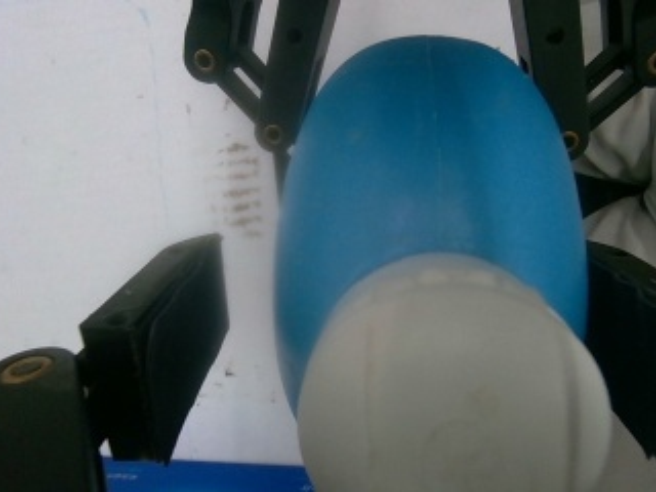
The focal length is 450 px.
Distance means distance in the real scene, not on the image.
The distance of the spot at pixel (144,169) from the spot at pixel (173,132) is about 0.037 m.
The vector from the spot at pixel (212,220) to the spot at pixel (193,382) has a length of 0.255 m.
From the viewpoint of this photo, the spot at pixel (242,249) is 0.349 m away.
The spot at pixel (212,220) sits 0.349 m from the camera.
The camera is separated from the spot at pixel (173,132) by 0.343 m.
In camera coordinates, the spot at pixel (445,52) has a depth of 0.073 m.
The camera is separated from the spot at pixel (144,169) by 0.351 m.
